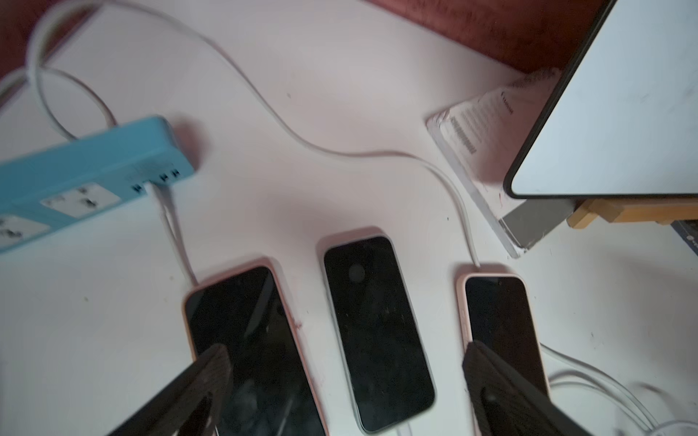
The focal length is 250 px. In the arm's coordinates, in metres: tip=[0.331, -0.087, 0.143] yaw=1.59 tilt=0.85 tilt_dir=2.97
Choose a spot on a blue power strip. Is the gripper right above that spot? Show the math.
Blue power strip: at (64, 184)
Going straight down, the gripper lands at: (315, 332)
Gap right in the picture ~ -0.184 m
Gap up in the picture ~ 0.095 m
Picture right, in the arm's axes = (cos(yaw), sin(yaw)) = (cos(1.59), sin(1.59)) = (-0.019, 1.000)
Picture up, in the arm's axes = (-sin(yaw), cos(yaw)) = (-1.000, -0.019)
Move = gap right * picture right + gap up * picture up = -0.184 * (-0.019, 1.000) + 0.095 * (-1.000, -0.019) = (-0.092, -0.186) m
Goal = tip + move = (0.331, -0.087) + (-0.092, -0.186) = (0.239, -0.273) m
Distance to move = sqrt((-0.092)**2 + (-0.186)**2) = 0.208 m
Lined up (within 0.02 m)? 0.208 >= 0.02, so no
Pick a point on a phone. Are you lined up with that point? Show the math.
Phone: at (389, 376)
Going straight down, the gripper lands at: (315, 332)
Gap right in the picture ~ 0.063 m
Gap up in the picture ~ -0.033 m
Picture right, in the arm's axes = (cos(yaw), sin(yaw)) = (cos(1.59), sin(1.59)) = (-0.019, 1.000)
Picture up, in the arm's axes = (-sin(yaw), cos(yaw)) = (-1.000, -0.019)
Move = gap right * picture right + gap up * picture up = 0.063 * (-0.019, 1.000) + (-0.033) * (-1.000, -0.019) = (0.032, 0.064) m
Goal = tip + move = (0.331, -0.087) + (0.032, 0.064) = (0.363, -0.023) m
Distance to move = sqrt(0.032**2 + 0.064**2) = 0.072 m
Lined up (within 0.02 m)? 0.072 >= 0.02, so no
